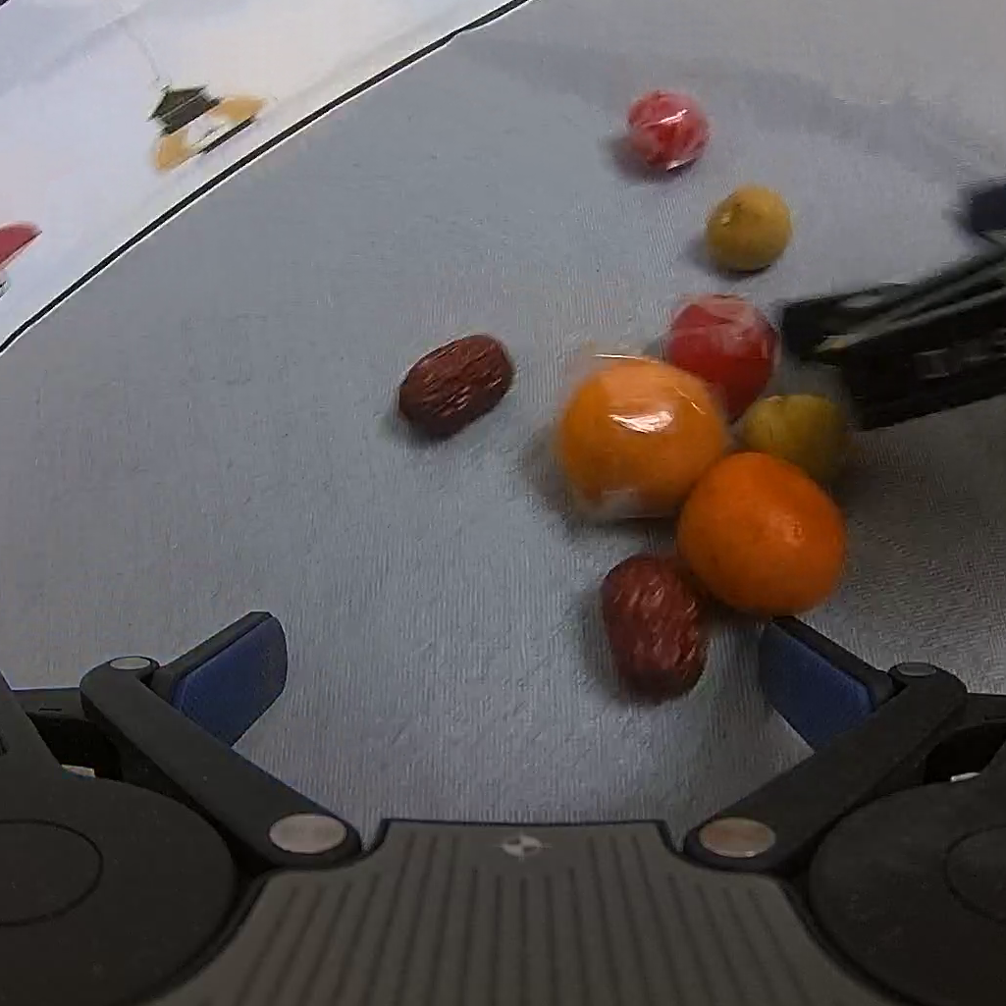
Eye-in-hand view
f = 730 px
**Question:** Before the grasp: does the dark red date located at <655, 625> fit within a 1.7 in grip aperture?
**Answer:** Yes

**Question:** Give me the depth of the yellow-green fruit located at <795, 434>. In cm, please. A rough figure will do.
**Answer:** Somewhere near 16 cm.

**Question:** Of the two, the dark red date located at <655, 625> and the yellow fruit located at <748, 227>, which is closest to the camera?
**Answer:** The dark red date, by the look of it.

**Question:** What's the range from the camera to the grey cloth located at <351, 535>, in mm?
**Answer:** Approximately 171 mm.

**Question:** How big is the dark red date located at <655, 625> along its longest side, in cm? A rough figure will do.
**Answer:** 3 cm.

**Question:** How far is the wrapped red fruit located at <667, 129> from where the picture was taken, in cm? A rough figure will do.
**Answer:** I'd estimate 24 cm.

